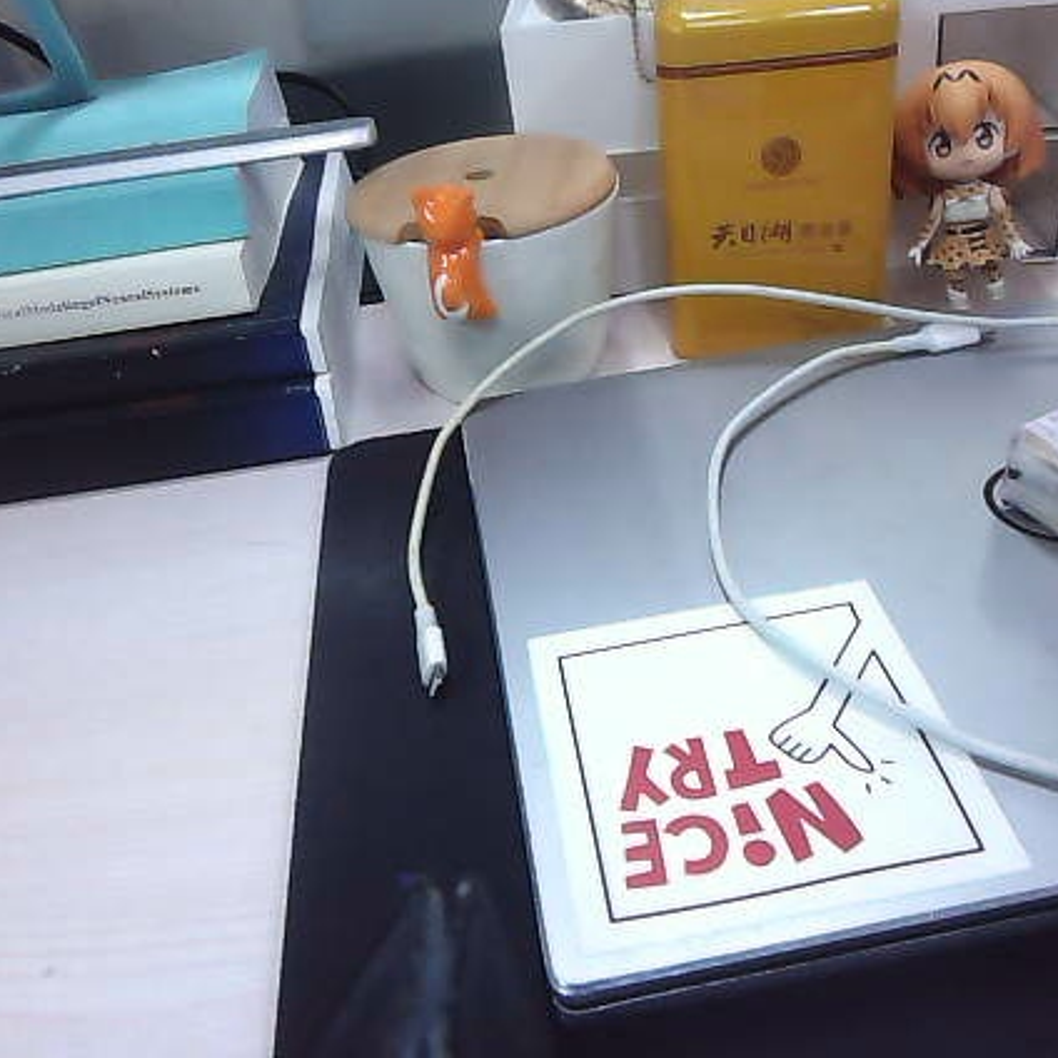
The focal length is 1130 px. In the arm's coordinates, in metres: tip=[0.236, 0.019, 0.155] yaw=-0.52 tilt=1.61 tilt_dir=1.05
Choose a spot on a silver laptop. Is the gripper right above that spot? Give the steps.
Silver laptop: pixel (996, 684)
Spot straight below the gripper: below the picture
Error right in the picture ≈ 0.094 m
Error up in the picture ≈ 0.141 m
Picture right, in the arm's axes = (cos(yaw), sin(yaw)) = (cos(-0.52), sin(-0.52)) = (0.868, -0.497)
Picture up, in the arm's axes = (-sin(yaw), cos(yaw)) = (0.497, 0.868)
Move = error right × picture right + error up × picture up = 0.094 × (0.868, -0.497) + 0.141 × (0.497, 0.868) = (0.152, 0.076) m
New position = tip + move = (0.236, 0.019) + (0.152, 0.076) = (0.388, 0.095) m
Length of the move = √(0.152² + 0.076²) = 0.170 m
Lined up (within 0.02 m)? 0.170 ≥ 0.02, so no
